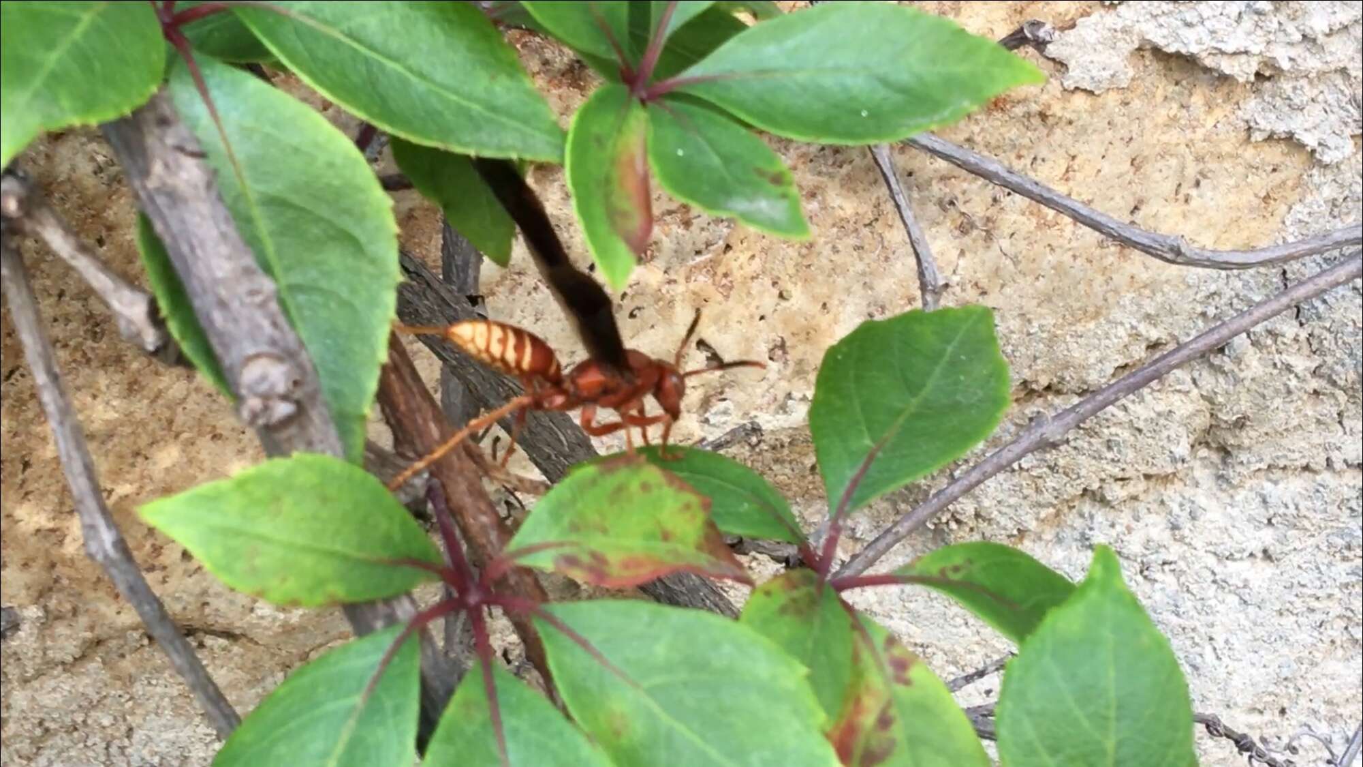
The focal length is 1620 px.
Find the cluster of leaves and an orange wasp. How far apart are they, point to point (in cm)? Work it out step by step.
Cluster of leaves: pixel (706, 659), depth ~ 10.9 cm
Orange wasp: pixel (539, 359), depth ~ 12.1 cm
Difference in the image plane ~ 2.4 cm
Depth difference = 12.1 - 10.9 = 1.2 cm
Distance = sqrt(difference in the image plane**2 + depth difference**2) = sqrt(2.4**2 + 1.2**2) = 2.7 cm
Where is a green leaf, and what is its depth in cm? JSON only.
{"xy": [304, 227], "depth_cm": 10.4}
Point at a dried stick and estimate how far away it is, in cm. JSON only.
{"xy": [244, 322], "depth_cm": 10.1}
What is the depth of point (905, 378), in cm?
13.2
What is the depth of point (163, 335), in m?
0.105
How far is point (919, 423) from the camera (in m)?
0.132
